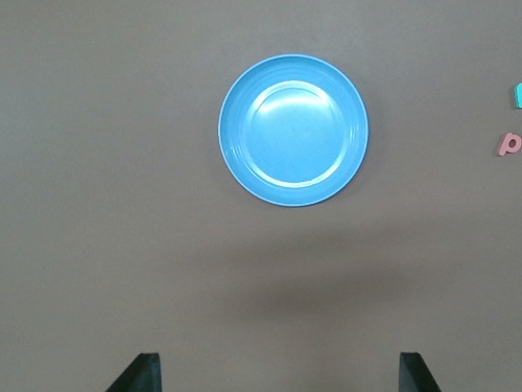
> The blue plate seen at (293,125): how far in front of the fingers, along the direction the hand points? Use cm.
approx. 40.1 cm
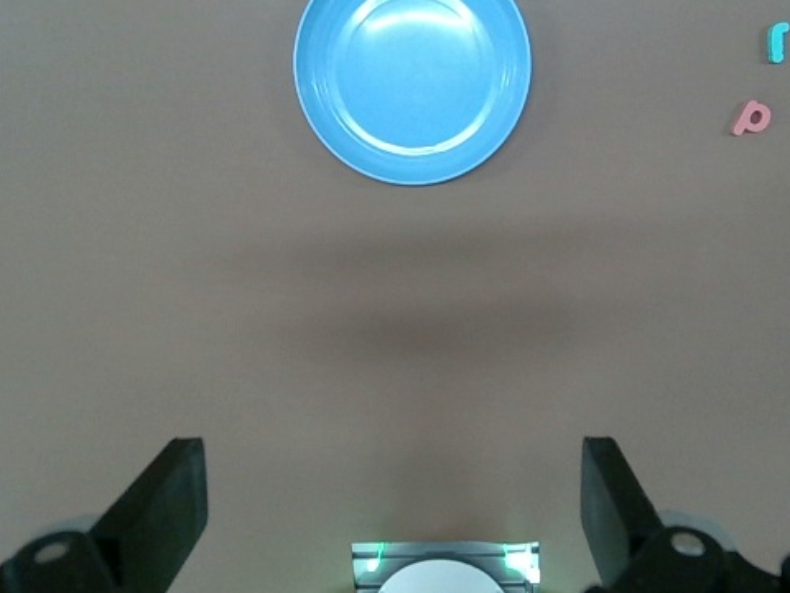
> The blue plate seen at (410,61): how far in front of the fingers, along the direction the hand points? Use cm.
approx. 39.9 cm
